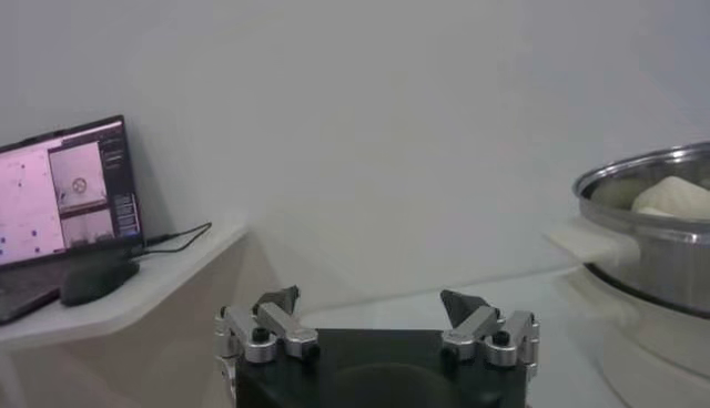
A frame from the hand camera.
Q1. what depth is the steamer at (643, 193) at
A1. about 40.7 cm

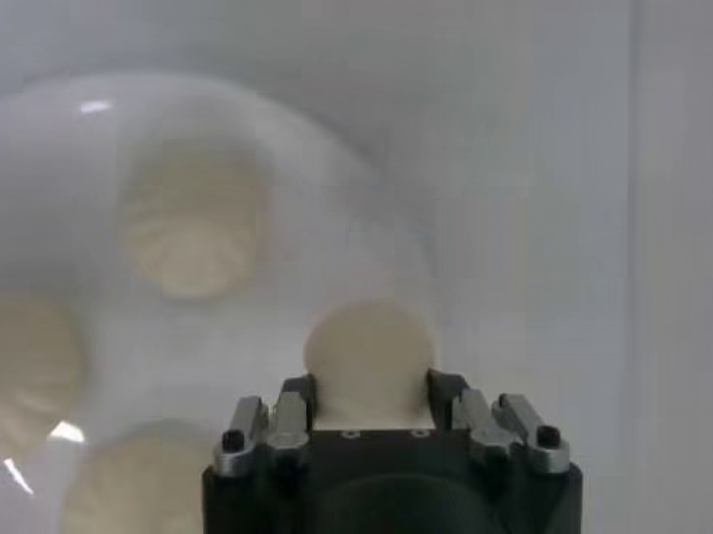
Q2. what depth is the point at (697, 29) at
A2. about 34.2 cm

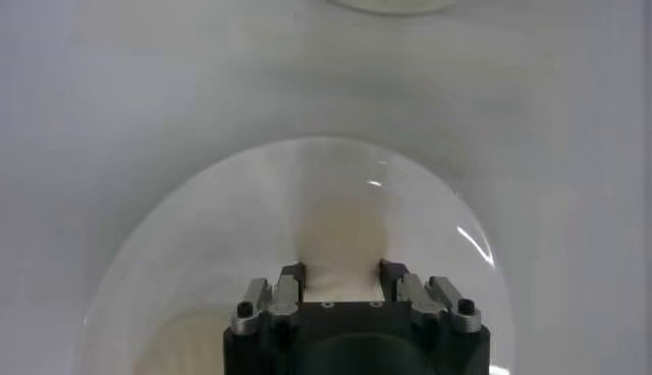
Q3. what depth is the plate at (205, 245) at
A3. about 25.0 cm

